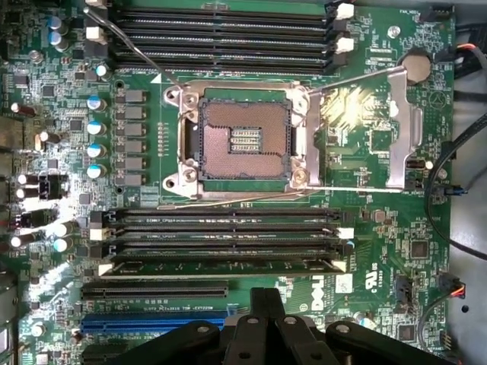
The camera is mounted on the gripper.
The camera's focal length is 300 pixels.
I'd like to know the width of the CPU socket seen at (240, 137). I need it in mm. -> 58 millimetres
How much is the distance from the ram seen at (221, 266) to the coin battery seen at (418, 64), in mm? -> About 183 millimetres.
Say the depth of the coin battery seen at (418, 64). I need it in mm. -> Close to 196 millimetres.
